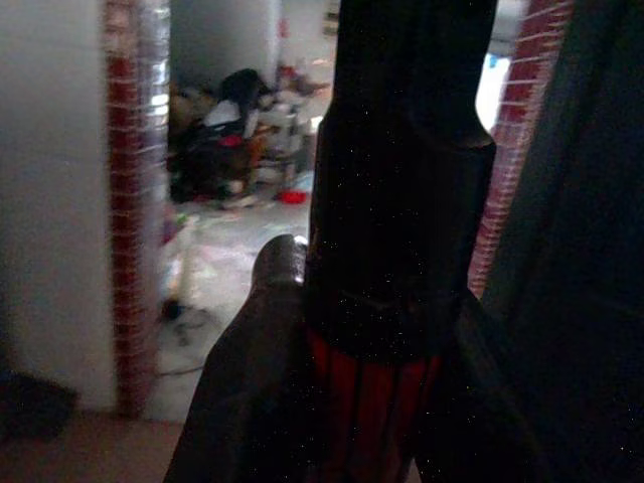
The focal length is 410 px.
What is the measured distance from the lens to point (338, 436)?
0.222ft

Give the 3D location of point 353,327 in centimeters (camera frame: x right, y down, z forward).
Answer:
(0.4, 1.3, 6.3)

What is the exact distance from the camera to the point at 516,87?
1.004 m

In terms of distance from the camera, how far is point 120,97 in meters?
0.807

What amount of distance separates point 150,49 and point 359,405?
3.011 feet

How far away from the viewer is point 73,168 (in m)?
0.867

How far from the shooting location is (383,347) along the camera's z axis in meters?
0.060

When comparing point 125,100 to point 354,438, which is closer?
point 354,438

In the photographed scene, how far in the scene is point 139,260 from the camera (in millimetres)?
924

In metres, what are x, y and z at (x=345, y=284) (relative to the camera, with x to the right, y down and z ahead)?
(0.003, 0.007, 0.062)

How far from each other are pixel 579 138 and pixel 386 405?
3.211ft

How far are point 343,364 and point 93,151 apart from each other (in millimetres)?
952

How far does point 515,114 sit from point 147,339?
3.536ft

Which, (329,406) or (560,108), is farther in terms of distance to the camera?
(560,108)

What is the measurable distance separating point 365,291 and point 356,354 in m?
0.010

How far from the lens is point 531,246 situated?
0.935 meters

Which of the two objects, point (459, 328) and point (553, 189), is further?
point (553, 189)

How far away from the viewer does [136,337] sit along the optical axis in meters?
0.987

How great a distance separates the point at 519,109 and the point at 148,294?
1.004m

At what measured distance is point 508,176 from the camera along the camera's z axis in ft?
3.250

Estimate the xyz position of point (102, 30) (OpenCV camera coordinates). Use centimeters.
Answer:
(-41.9, -39.4, 76.8)
